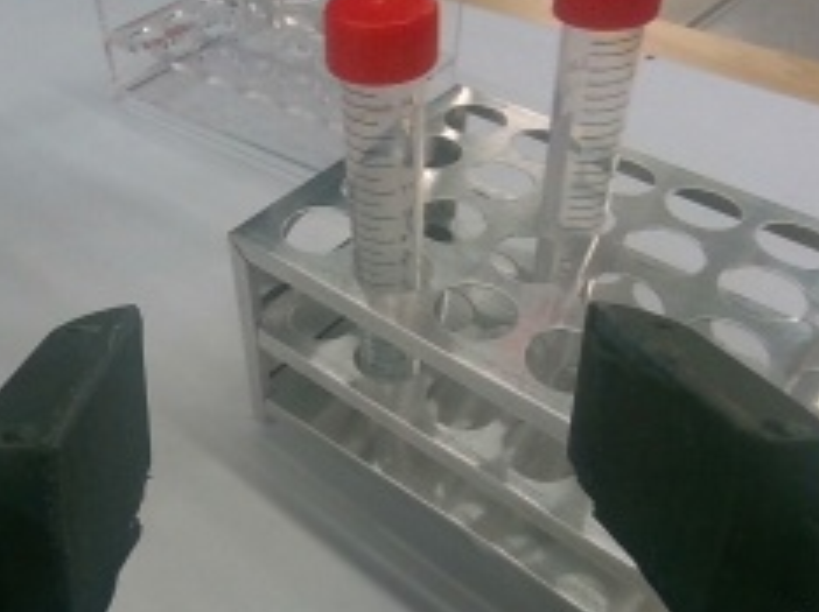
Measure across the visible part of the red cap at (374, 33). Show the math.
True size ≈ 1.9 cm
Edges: (327, 33), (435, 33)
Size in the image = 435 - 327 = 108 px
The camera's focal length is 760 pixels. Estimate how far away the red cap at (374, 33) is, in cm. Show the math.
Depth = focal length · true size / size in the image = 760 · 1.9 / 108 = 13.4 cm
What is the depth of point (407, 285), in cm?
17.6
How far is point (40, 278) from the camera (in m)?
0.297
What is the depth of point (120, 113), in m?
0.385
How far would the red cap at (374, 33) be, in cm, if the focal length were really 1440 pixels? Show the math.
Depth = focal length · true size / size in the image = 1440 · 1.9 / 108 = 25.3 cm
